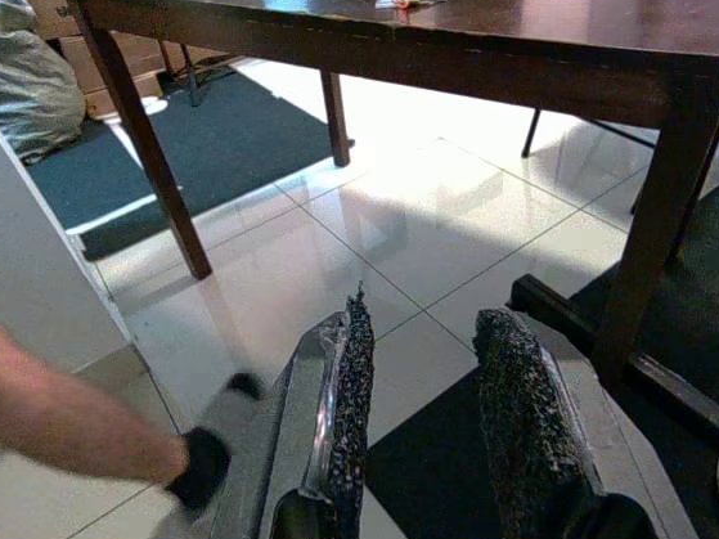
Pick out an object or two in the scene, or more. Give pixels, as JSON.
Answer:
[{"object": "black glove", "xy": [210, 463]}]

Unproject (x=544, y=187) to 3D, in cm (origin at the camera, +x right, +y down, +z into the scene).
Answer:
(47.4, -21.1, 131.4)

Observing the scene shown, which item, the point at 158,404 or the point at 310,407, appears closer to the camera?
the point at 310,407

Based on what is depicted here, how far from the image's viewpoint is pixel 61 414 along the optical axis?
512mm

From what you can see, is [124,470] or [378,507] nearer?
[124,470]

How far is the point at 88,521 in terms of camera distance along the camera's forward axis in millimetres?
855

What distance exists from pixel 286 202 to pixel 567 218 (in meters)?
0.72

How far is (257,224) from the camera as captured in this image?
1.36 metres

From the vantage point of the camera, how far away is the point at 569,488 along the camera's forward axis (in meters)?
0.07

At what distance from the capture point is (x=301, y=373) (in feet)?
0.27

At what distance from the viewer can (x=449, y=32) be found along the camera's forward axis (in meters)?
0.49

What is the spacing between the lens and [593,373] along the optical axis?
3.16 inches

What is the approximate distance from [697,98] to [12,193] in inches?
35.89

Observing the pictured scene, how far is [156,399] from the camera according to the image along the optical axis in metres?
1.01

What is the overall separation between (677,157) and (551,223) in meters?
0.80

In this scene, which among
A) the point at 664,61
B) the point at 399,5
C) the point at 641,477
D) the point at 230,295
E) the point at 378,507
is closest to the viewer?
the point at 641,477

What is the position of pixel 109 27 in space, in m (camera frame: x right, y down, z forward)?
(-0.416, -0.404, 0.876)
